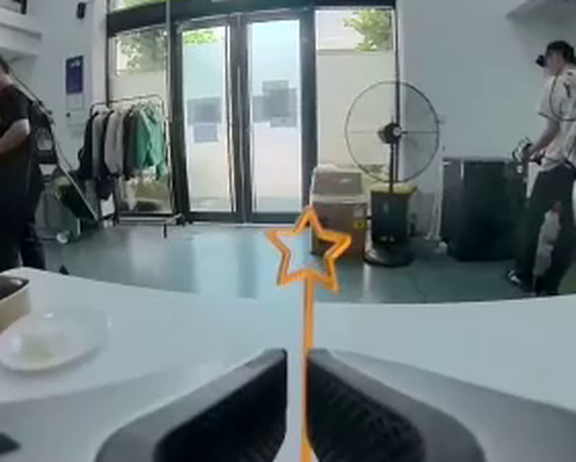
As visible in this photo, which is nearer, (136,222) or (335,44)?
(335,44)

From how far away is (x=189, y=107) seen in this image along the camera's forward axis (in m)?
3.528

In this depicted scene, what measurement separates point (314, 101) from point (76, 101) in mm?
3059

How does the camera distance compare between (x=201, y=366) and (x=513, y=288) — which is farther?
(x=513, y=288)

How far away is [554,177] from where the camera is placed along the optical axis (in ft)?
5.338

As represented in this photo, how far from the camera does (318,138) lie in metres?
3.403

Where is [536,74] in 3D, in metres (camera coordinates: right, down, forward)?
(2.751, -1.652, 2.580)

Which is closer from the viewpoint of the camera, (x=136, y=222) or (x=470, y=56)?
(x=470, y=56)

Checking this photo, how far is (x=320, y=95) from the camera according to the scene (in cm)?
326.0

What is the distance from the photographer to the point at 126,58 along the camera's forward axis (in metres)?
3.436

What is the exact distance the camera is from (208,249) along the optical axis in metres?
3.070

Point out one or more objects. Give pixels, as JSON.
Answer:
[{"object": "orange star stick", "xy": [308, 315]}]

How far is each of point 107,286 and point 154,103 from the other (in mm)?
3532

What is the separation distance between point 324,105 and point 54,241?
11.499ft

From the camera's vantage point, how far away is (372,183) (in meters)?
3.134

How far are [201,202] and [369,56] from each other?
2697 mm

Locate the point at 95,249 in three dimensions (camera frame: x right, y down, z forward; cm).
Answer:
(-206.2, 23.3, 303.1)

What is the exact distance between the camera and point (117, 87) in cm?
356.3
